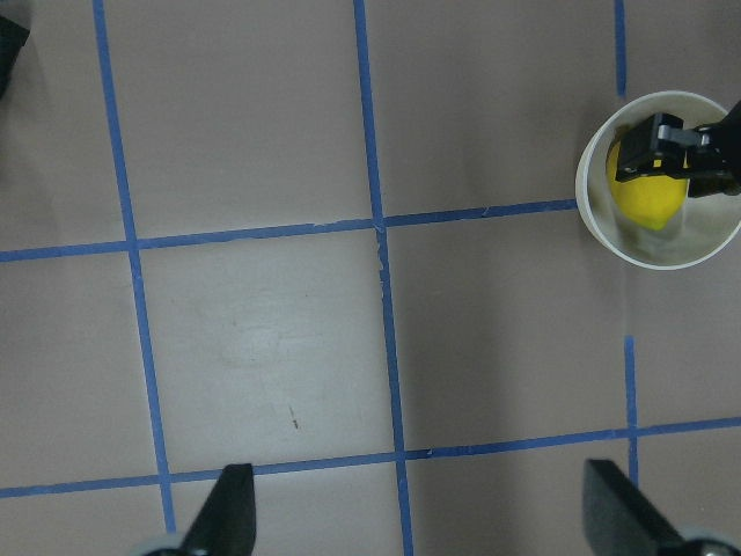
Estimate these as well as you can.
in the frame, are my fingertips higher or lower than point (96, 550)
higher
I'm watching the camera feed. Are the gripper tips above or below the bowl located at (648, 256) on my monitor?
below
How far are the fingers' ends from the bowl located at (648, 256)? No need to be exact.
411 mm
